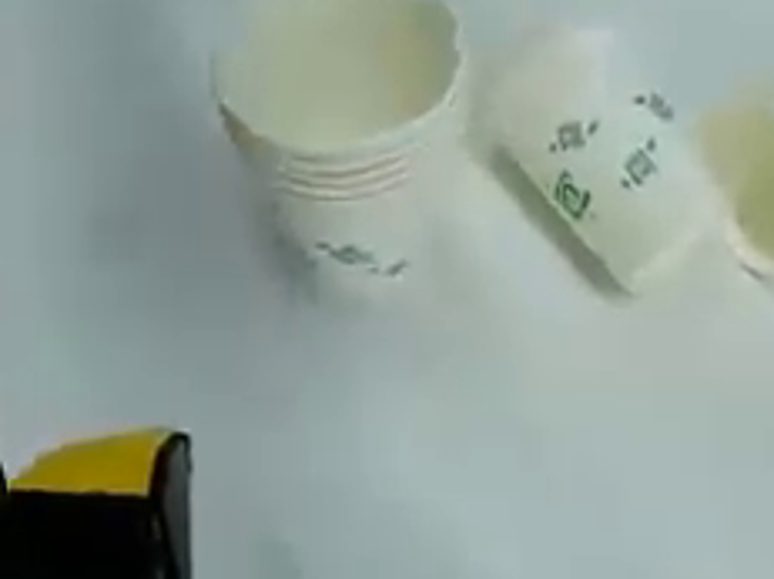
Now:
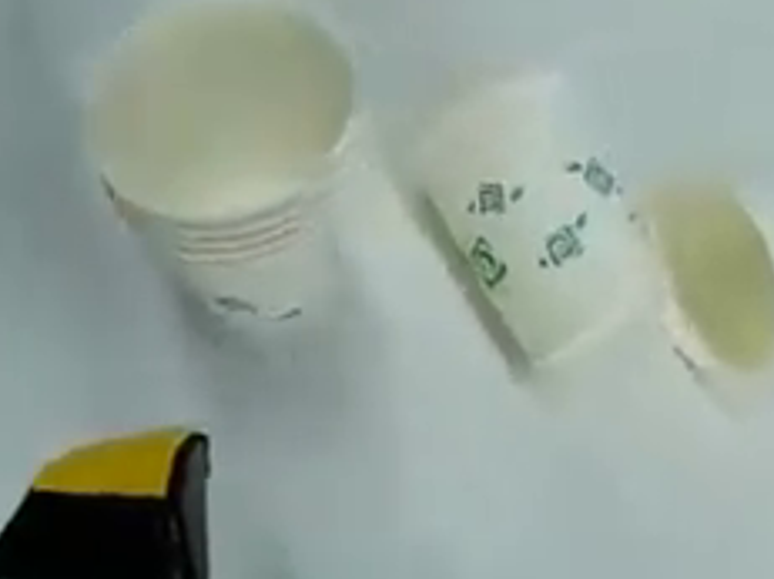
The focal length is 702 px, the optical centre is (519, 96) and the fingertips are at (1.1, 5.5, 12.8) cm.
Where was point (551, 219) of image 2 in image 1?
[626, 145]
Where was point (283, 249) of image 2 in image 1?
[400, 180]
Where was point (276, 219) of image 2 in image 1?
[391, 155]
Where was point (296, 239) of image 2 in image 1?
[405, 176]
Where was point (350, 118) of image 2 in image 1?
[458, 58]
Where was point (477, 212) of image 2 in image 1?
[558, 150]
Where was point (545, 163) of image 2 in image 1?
[613, 100]
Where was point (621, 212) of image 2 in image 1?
[682, 137]
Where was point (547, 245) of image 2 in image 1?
[628, 168]
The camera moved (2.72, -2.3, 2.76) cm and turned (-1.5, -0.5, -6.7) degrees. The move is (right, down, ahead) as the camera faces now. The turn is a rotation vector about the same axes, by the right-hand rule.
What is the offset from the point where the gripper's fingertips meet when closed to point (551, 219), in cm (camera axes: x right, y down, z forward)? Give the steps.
Same point in image 1: (626, 145)
Lens distortion: small
Without the rotation = (626, 145) rotated by (1.5, 0.5, 6.7) degrees = (627, 139)
Shift in y = 139 - 219 = -80 px
Pixels from centre = 139 - 96 = 43 px
Depth = (focal length * move down - pixels from centre * move ahead) / shift = (702 * (-2.3) - 43 * 2.76) / (-80) = (-1614.6 - 118.68) / (-80) = -1733.28 / (-80) = 21.7 cm
Right of the camera = (x - centre x) * depth / focal length = (551 - 519) * 21.7 / 702 = 1.0 cm
Down from the camera = (y - centre y) * depth / focal length = (219 - 96) * 21.7 / 702 = 3.8 cm
Offset = (right, down, depth) - fingertips = (1.0, 3.8, 21.7) - (1.1, 5.5, 12.8) = (-0.1, -1.7, 8.9) cm
Between the fingers? no
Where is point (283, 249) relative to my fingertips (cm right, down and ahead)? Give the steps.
Same point in image 1: (400, 180)
Lens distortion: too large to triangulate
Depth ~ 17.2 cm
Right of the camera ~ -6.1 cm
Down from the camera ~ 4.0 cm
Offset = (right, down, depth) - fingertips = (-6.1, 4.0, 17.2) - (1.1, 5.5, 12.8) = (-7.2, -1.5, 4.4) cm
Between the fingers? no
